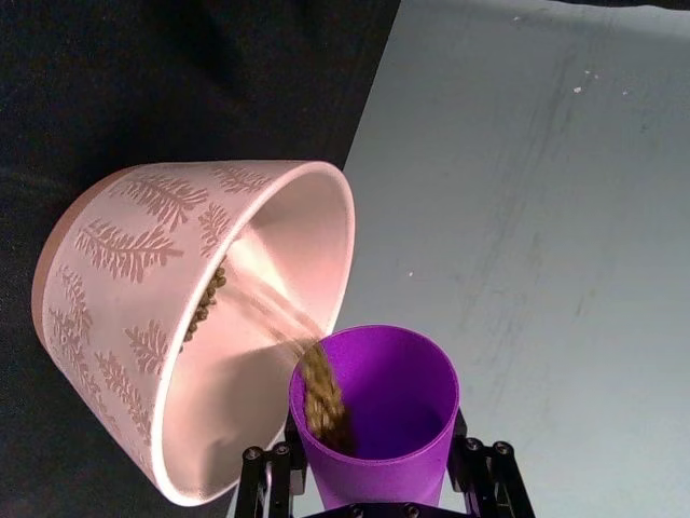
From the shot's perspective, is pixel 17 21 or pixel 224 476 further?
pixel 224 476

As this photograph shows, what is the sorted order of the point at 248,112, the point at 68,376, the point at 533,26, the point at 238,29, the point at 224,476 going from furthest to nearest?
the point at 533,26
the point at 248,112
the point at 238,29
the point at 224,476
the point at 68,376

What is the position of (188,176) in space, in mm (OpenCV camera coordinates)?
(-52, -28, 140)

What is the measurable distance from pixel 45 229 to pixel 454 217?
1.832 ft

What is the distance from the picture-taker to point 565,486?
571mm

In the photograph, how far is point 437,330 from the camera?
630 millimetres

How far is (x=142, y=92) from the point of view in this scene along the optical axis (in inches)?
6.39

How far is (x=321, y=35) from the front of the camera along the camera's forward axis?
26.8 cm

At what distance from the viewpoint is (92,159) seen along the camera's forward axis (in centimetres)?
15.2

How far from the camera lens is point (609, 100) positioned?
581 millimetres

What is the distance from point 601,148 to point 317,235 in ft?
1.775

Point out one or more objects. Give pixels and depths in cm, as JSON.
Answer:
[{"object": "bowl", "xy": [120, 270], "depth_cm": 12.0}]

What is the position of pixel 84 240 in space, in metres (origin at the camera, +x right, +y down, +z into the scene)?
(-0.083, -0.006, 0.134)

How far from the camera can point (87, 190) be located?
5.97 inches

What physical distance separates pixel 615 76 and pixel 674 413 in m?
0.457

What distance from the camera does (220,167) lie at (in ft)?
0.470

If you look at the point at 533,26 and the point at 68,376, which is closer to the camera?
the point at 68,376

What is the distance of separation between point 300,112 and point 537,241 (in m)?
0.447
